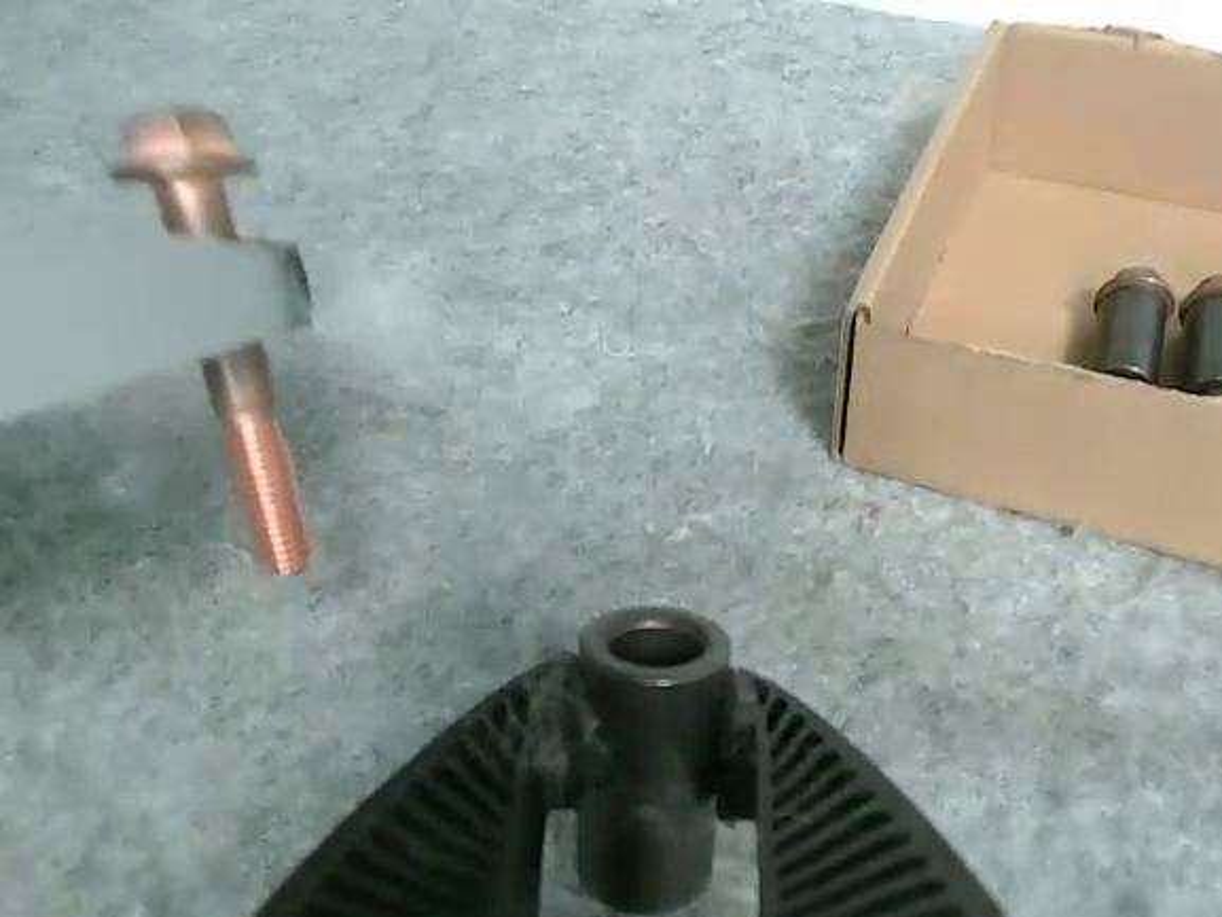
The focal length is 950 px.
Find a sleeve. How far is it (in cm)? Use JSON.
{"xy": [649, 748], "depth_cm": 10.9}
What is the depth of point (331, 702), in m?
0.209
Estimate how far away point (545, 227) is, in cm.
32.4
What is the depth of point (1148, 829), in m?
0.182
